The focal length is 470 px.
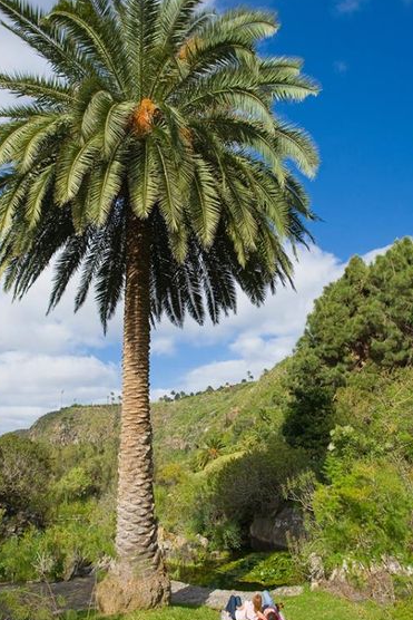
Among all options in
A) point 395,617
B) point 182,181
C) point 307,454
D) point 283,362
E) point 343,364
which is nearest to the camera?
point 395,617

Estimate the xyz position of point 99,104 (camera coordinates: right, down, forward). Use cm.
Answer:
(-195, -374, 858)

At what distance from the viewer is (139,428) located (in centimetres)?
1013

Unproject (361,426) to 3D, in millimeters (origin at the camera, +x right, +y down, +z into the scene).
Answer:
(7398, 5566, 22811)

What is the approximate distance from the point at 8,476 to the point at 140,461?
14211mm

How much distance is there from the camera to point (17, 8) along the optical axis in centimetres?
884

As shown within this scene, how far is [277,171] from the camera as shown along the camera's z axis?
8.98 meters

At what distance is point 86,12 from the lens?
8.59 metres

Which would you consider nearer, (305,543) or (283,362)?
(305,543)

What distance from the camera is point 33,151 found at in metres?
8.70

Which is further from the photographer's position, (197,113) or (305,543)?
(305,543)

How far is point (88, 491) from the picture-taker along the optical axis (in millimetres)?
42572

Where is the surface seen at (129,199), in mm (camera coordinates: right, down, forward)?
(-1720, -2478, 10533)

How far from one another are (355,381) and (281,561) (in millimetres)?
13382

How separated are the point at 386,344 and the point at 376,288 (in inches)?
162

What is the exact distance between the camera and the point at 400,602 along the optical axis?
542 centimetres

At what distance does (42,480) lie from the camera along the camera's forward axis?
73.2 feet

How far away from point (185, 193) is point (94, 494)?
38.8m

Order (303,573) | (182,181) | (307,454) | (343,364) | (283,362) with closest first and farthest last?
(182,181) < (303,573) < (307,454) < (343,364) < (283,362)

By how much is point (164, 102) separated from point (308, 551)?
522 inches

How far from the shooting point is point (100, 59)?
949 cm

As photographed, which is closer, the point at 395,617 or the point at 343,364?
the point at 395,617

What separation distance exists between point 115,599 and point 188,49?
10.9 m
